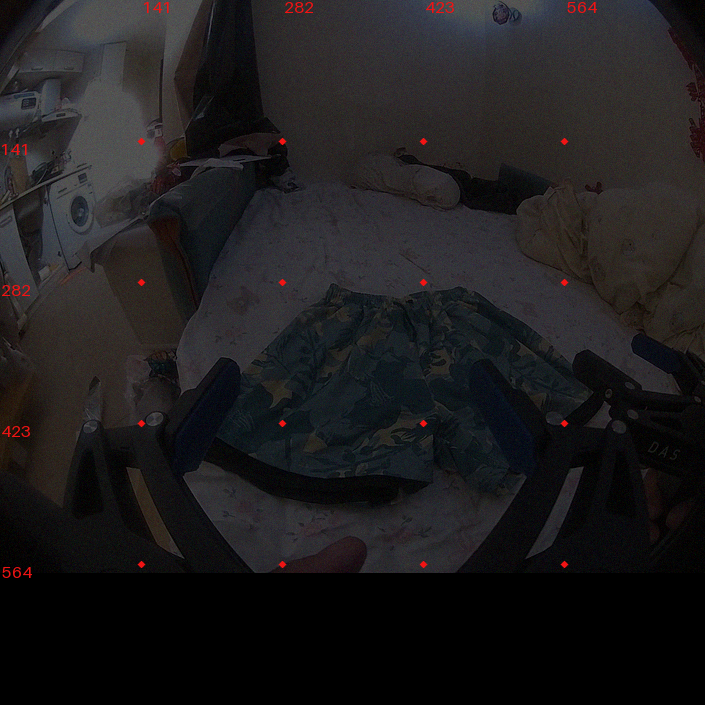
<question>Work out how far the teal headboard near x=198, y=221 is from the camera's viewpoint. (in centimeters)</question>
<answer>42.8cm</answer>
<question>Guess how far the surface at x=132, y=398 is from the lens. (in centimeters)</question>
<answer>59.0cm</answer>
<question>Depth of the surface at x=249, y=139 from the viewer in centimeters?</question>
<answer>93.5cm</answer>
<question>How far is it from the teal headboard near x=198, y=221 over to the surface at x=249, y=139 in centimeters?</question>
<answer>70.5cm</answer>
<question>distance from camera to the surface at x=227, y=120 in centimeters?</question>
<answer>90.2cm</answer>
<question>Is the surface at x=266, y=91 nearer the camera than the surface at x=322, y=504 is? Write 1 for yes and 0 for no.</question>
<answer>0</answer>
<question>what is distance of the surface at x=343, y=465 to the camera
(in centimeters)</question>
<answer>24.0cm</answer>
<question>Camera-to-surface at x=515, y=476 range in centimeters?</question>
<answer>21.9cm</answer>
